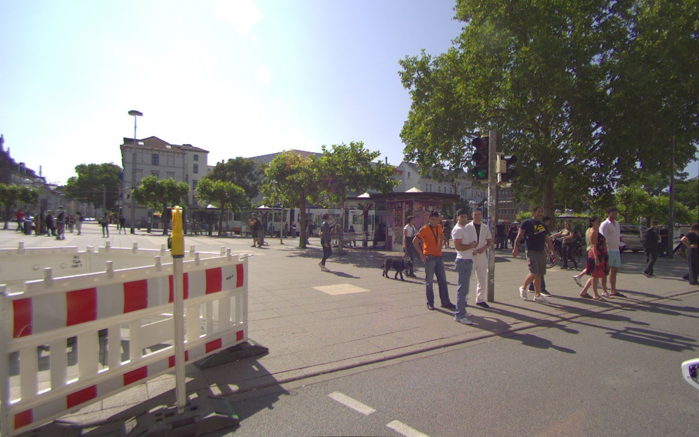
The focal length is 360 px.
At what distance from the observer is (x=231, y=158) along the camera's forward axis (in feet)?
207

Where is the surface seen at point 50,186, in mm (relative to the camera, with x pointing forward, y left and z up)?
(26243, 22124, 2422)

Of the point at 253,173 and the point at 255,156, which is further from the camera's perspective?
the point at 255,156

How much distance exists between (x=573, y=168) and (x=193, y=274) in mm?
22514

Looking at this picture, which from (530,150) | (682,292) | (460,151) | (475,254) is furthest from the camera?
(460,151)

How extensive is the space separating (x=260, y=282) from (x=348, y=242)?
12.6 metres

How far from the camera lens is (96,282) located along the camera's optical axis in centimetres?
456

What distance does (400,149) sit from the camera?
87.2 ft

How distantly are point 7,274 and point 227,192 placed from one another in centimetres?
3029

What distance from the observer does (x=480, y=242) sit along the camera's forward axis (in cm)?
667

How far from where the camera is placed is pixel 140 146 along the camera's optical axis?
75.8 metres

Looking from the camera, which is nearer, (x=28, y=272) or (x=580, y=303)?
(x=28, y=272)

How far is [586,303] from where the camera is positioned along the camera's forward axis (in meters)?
7.05

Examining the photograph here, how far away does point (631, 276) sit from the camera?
1059 cm

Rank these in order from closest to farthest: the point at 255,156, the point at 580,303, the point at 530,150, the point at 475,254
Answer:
the point at 475,254 → the point at 580,303 → the point at 530,150 → the point at 255,156

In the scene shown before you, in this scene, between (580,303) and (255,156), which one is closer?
(580,303)

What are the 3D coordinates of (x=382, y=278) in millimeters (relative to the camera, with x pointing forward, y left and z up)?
(9201, -782, -1416)

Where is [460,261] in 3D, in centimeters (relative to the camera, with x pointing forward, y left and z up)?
(561, -169, -60)

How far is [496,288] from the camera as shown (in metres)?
8.21

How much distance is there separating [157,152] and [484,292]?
3362 inches

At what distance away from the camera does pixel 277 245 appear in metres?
19.6

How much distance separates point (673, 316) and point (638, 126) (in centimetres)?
1355

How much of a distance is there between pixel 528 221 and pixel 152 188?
3642 centimetres
